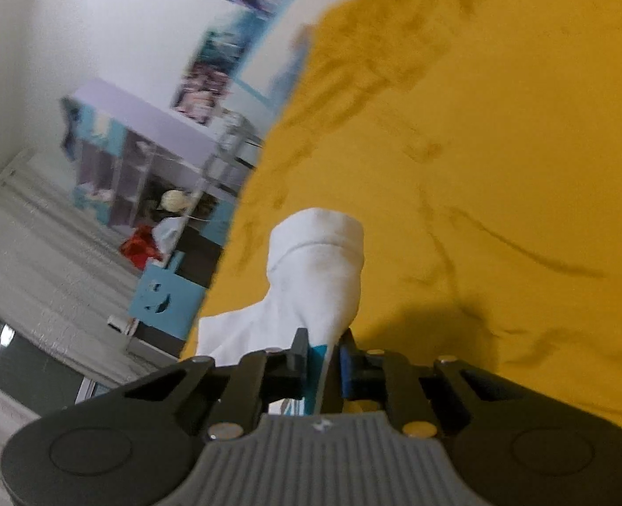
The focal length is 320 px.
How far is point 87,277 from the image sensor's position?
2257 mm

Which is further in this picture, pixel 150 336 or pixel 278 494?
pixel 150 336

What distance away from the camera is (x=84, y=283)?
7.302 feet

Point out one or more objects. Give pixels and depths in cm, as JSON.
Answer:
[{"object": "bedspread", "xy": [525, 180], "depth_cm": 20.0}, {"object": "blue box", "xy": [164, 305], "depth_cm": 181.9}]

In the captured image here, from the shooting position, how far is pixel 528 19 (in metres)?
0.27

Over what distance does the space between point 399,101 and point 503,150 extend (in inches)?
12.47

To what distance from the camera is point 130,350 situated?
209.3cm

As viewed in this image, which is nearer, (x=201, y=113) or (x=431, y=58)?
(x=431, y=58)

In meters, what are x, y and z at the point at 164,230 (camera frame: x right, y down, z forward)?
(-1.073, -0.164, 2.235)

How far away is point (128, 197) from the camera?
2332mm

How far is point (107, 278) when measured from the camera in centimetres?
235.9

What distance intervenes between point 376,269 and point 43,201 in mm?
3123

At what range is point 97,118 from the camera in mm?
1683

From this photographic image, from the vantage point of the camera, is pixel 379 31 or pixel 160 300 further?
pixel 160 300

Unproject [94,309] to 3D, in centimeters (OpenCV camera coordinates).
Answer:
(-174.2, 43.9, 220.0)

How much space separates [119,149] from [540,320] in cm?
235.3

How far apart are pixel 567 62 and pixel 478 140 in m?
0.13

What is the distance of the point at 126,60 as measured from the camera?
1627mm
